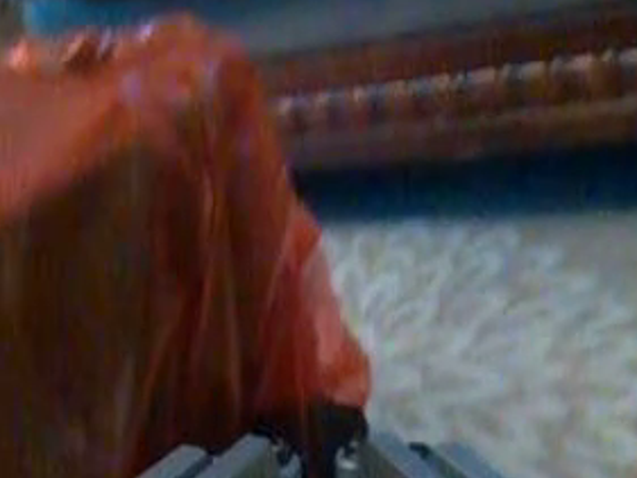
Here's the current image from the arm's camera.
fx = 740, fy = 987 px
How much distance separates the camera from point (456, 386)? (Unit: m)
Maybe 0.546 metres.
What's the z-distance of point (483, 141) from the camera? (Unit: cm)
64.2 centimetres.
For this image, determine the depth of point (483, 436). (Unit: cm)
Its depth is about 50.3 centimetres.
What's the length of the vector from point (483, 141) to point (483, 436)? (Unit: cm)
~21.4 centimetres
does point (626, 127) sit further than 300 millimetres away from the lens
Yes.
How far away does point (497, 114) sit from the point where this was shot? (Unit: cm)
It's 63.3 centimetres away.
